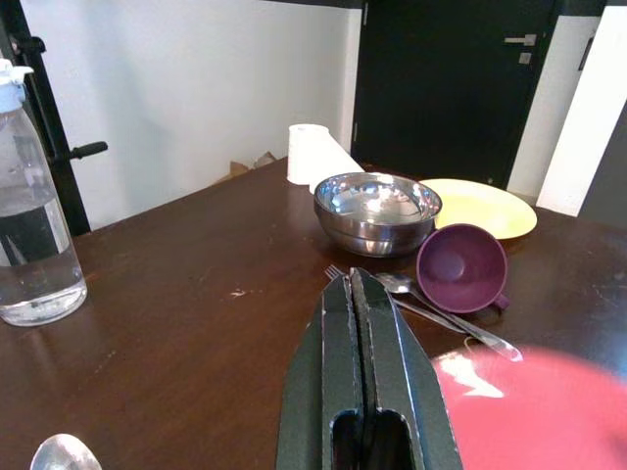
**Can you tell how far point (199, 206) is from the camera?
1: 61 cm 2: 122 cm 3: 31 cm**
1

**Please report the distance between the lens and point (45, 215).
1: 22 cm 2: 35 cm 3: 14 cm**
2

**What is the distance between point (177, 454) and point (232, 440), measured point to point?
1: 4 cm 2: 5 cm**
1

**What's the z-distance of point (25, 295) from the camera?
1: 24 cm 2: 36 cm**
2

